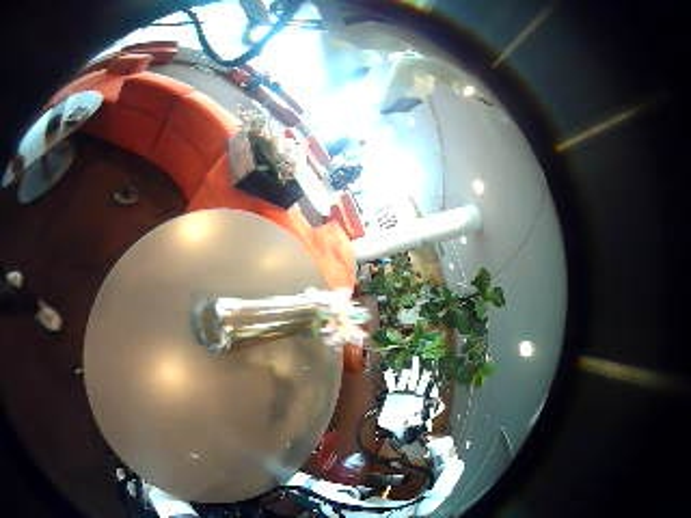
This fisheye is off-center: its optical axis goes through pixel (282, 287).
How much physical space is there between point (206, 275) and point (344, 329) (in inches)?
15.95

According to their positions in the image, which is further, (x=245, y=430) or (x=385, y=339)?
(x=385, y=339)

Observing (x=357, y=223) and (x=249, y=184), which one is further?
(x=357, y=223)

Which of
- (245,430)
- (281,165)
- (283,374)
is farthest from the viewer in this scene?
(281,165)

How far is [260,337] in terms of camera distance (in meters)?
0.332

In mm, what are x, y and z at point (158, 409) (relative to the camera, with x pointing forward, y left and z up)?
(188, 207, -209)

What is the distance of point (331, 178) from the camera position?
4.801m

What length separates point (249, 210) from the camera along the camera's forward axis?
70.8cm

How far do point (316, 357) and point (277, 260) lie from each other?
0.378 meters

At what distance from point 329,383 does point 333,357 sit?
0.382ft

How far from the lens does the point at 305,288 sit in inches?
23.46

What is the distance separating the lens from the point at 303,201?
2.980 metres

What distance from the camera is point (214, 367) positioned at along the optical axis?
0.954 ft

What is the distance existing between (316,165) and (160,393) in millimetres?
3517

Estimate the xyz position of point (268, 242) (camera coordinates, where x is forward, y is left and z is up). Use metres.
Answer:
(0.490, 0.035, 0.139)

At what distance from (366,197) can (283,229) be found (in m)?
5.805

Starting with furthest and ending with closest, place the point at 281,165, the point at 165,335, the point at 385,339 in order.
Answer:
the point at 385,339 → the point at 281,165 → the point at 165,335

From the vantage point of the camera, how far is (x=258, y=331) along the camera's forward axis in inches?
12.71

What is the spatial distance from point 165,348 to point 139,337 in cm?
4.8

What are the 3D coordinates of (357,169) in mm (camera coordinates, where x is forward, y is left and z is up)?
(4246, -2551, 3902)

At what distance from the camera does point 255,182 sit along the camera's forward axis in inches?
23.13

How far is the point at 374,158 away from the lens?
3731mm

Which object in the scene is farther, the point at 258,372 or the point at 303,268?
the point at 303,268
